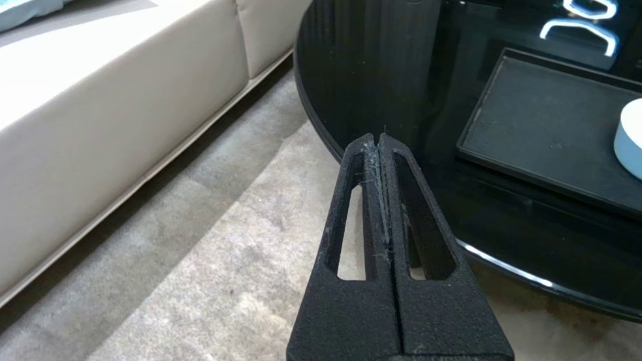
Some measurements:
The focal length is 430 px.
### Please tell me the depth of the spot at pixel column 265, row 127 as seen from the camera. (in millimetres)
Maybe 1214 mm.

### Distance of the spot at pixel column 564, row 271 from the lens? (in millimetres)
It's 405 mm away.

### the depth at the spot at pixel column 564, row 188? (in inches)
I'd say 18.1 in.

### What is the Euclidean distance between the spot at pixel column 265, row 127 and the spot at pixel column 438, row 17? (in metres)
That's roughly 0.612 m.

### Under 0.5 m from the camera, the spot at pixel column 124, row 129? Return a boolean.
False

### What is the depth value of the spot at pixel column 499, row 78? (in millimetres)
603 mm from the camera.

